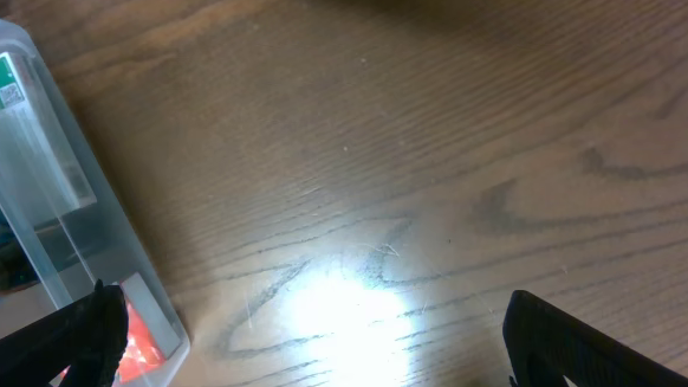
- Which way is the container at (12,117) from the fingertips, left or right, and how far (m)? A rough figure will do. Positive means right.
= -0.22
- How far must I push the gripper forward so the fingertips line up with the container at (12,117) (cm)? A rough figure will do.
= 19
